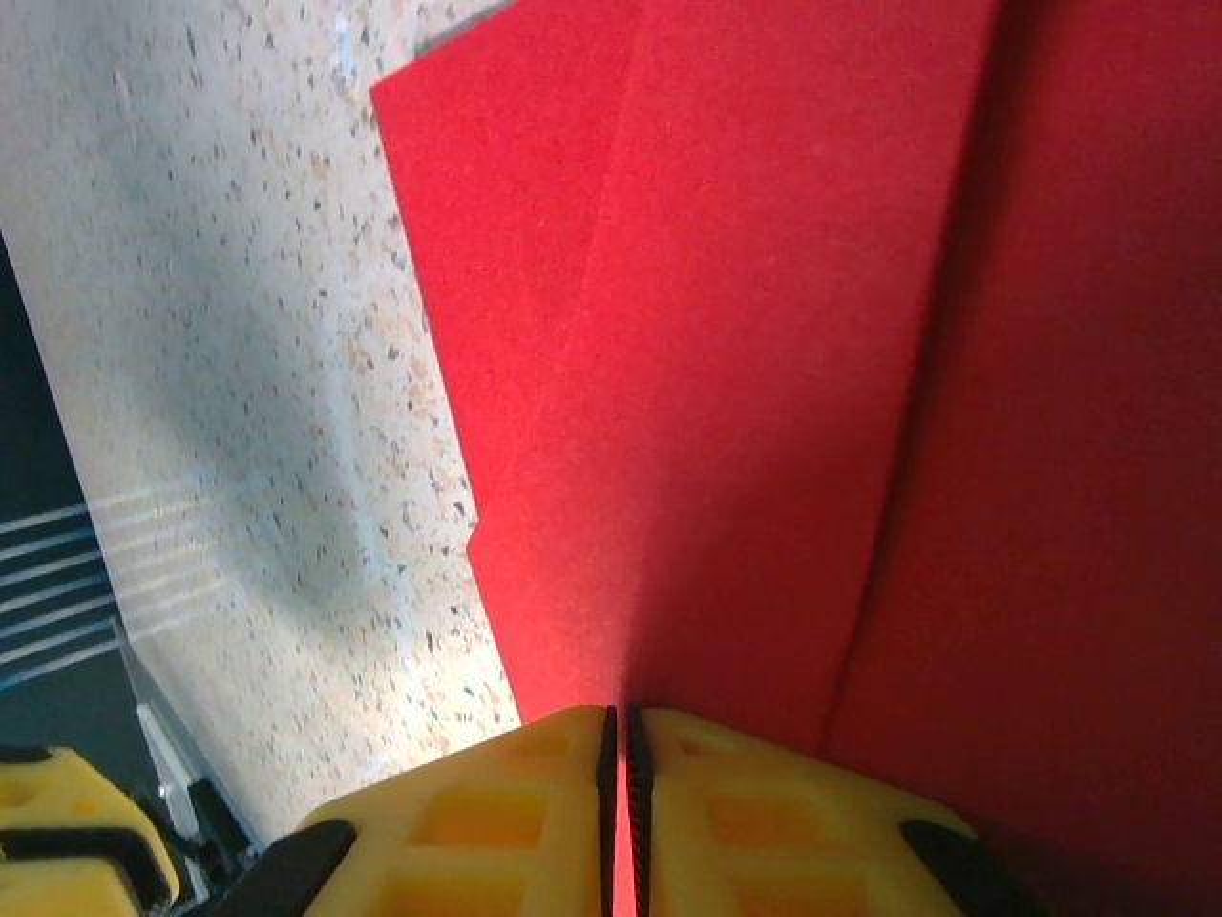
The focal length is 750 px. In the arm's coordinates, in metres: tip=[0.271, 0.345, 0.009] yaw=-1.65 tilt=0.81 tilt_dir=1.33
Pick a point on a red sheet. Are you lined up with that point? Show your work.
Red sheet: pixel (1037, 663)
Where the gripper would land if lowered vertically: (636, 736)
Error right in the image ≈ 0.043 m
Error up in the image ≈ 0.031 m
Image right, in the arm's axes = (cos(yaw), sin(yaw)) = (cos(-1.65), sin(-1.65)) = (-0.079, -0.997)
Image up, in the arm's axes = (-sin(yaw), cos(yaw)) = (0.997, -0.079)
Move = error right * image right + error up * image up = 0.043 * (-0.079, -0.997) + 0.031 * (0.997, -0.079) = (0.028, -0.045) m
New position = tip + move = (0.271, 0.345) + (0.028, -0.045) = (0.299, 0.300) m
Length of the move = sqrt(0.028^2 + (-0.045)^2) = 0.053 m
Lined up (within 0.02 m)? 0.053 >= 0.02, so no
